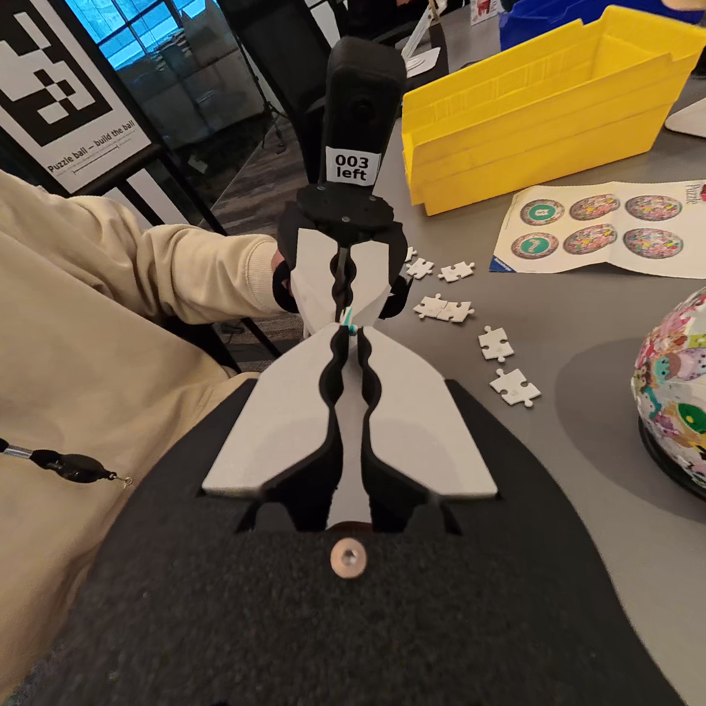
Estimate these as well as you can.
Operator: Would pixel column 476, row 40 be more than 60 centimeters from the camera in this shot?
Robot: yes
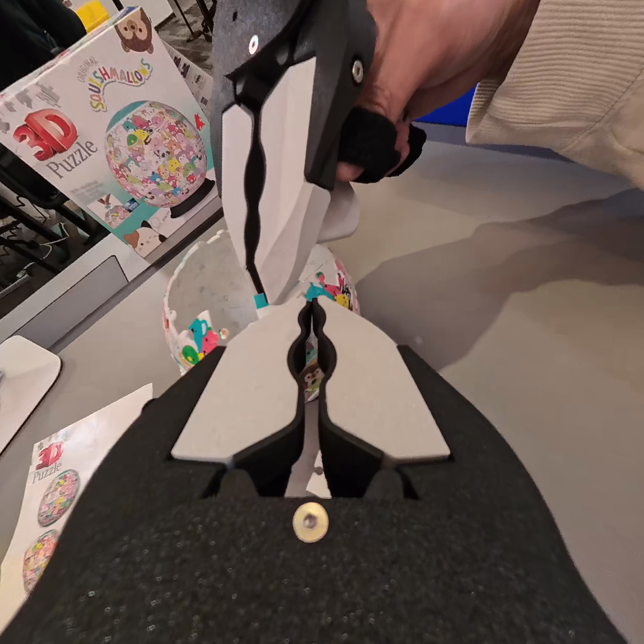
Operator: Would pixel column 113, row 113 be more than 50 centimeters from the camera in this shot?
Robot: no
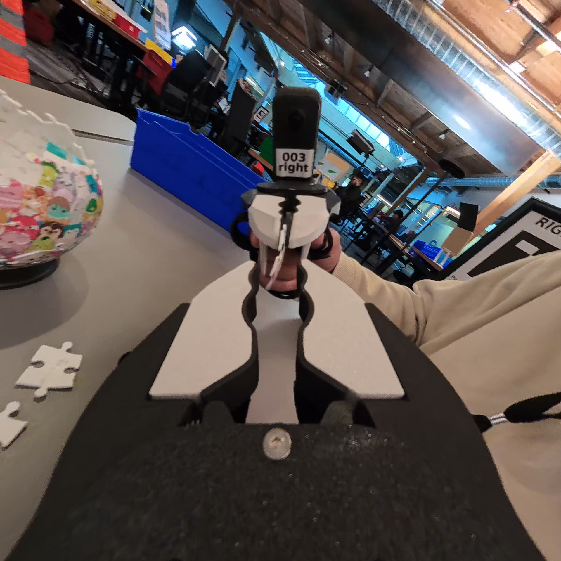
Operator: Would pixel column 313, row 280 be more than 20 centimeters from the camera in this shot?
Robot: no
